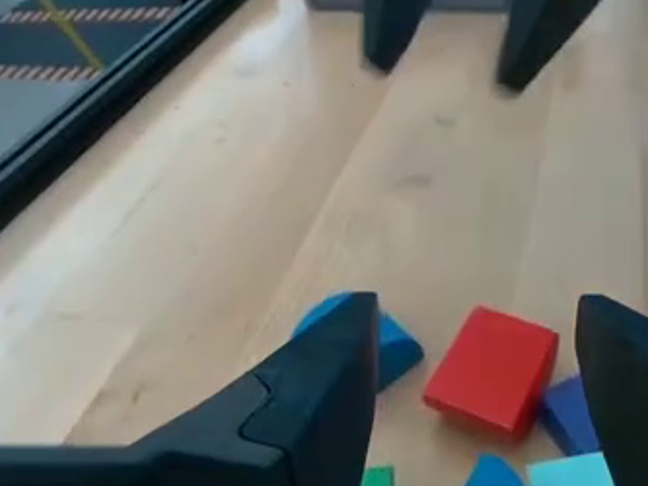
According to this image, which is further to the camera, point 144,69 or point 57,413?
point 144,69

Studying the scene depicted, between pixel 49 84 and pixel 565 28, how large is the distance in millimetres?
2748

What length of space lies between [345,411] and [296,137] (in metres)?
0.276

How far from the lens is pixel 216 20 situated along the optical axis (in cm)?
47.7

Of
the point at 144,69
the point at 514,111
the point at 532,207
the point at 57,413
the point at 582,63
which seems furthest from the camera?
the point at 144,69

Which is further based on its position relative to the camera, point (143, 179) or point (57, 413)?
point (143, 179)

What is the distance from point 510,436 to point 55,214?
0.843 feet

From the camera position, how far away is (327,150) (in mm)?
329

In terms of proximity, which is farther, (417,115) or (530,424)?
(417,115)

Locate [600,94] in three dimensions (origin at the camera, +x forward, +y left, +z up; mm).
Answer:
(314, -146, 79)

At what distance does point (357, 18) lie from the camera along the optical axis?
1.462 feet

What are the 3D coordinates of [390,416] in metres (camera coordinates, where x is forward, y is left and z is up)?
(0.206, -0.022, -0.056)

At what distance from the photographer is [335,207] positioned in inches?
11.52

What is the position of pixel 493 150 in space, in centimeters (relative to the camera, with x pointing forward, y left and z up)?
(29.8, -8.2, 4.5)

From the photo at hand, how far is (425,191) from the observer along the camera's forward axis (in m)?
0.287

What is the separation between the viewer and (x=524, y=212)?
0.262m

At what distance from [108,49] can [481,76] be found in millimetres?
2660

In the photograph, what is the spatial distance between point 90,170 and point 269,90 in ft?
0.362

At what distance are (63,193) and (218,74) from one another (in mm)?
127

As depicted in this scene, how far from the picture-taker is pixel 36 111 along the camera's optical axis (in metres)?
2.450

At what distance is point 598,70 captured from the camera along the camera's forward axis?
0.330m

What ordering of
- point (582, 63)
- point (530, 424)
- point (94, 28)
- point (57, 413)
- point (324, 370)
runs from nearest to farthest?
point (324, 370) < point (530, 424) < point (57, 413) < point (582, 63) < point (94, 28)

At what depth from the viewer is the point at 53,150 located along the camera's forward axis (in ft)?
1.201
